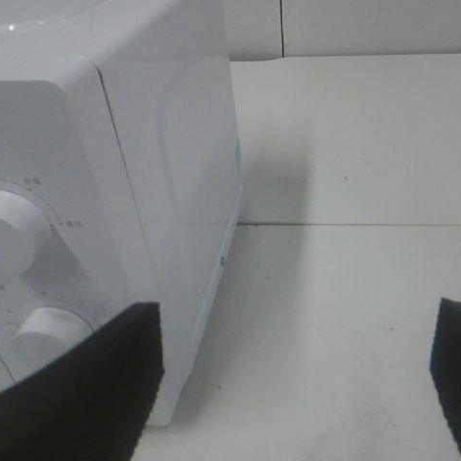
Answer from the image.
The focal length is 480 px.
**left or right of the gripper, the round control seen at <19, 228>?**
Left.

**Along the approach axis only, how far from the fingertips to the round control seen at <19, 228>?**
100 mm.

